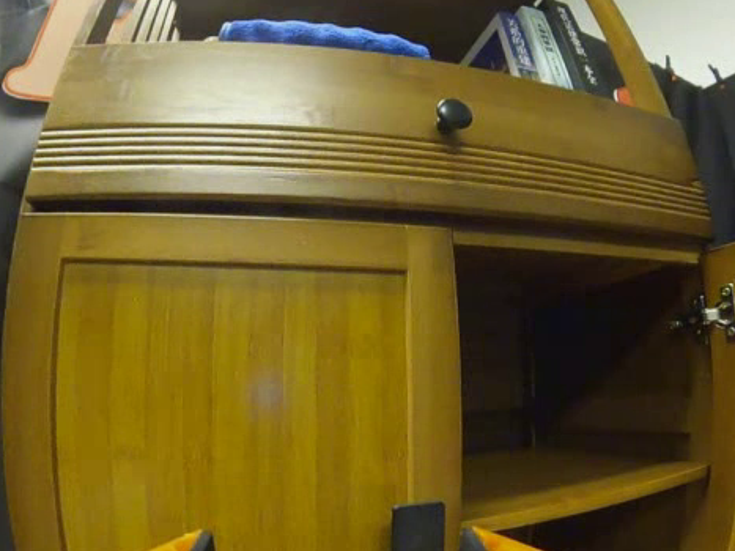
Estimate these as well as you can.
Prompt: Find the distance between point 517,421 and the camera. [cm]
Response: 54.9

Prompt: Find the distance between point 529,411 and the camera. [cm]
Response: 55.0

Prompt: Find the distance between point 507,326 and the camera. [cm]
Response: 56.7

